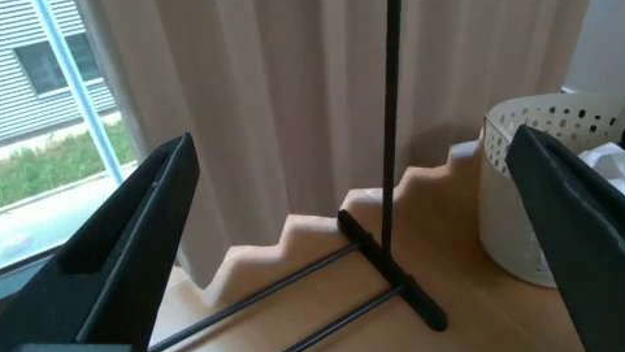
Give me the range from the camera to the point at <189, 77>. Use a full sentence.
The depth of the point at <189, 77> is 72.4 cm.
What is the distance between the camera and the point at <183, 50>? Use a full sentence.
The image puts the point at <183, 50> at a depth of 69.0 cm.
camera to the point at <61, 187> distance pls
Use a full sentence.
The camera is separated from the point at <61, 187> by 112.3 cm.
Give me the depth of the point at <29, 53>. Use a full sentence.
The distance between the lens and the point at <29, 53> is 97.2 cm.
